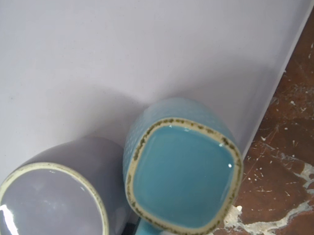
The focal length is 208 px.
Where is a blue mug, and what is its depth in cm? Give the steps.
Position in the image: (181, 178)
Edge pixels: (123, 180), (242, 166)
Size in the image = √((242 - 123)² + (180 - 166)²) = 120 px
Real size ≈ 5.4 cm
Distance from the camera = focal length × real size / size in the image = 208 × 5.4 / 120 = 9.4 cm
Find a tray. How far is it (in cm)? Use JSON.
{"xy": [114, 41], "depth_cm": 19.2}
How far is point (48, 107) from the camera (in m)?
0.206
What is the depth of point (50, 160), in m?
0.122
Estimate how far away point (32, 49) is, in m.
0.200
